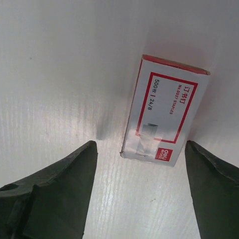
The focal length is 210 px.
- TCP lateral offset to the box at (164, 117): 15 mm to the right
